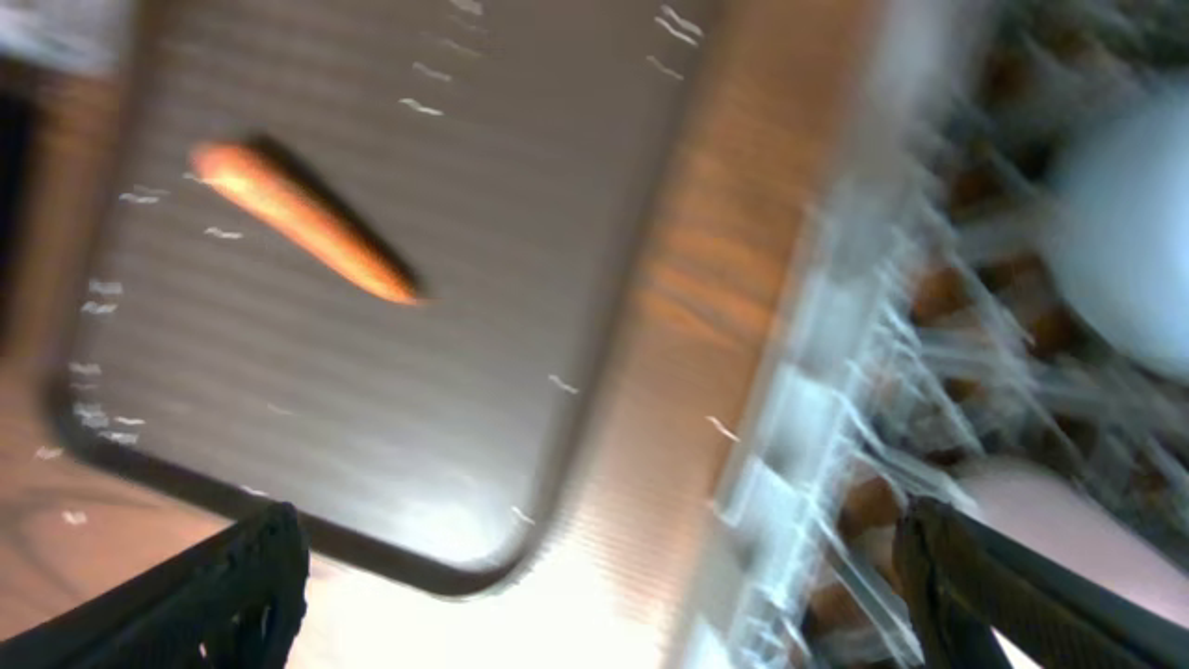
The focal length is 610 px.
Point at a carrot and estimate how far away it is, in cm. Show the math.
Position in the image: (236, 170)
Endpoints: (199, 146), (415, 291)
Size in the image = √((415 - 199)² + (291 - 146)²) = 260 px
Physical size ≈ 14.7 cm
Distance from the camera = focal length × physical size / size in the image = 610 × 14.7 / 260 = 34.5 cm
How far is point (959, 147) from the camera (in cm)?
28.1
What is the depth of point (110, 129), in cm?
33.7
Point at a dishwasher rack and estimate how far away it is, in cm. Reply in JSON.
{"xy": [894, 380], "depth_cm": 28.7}
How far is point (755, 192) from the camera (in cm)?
30.4
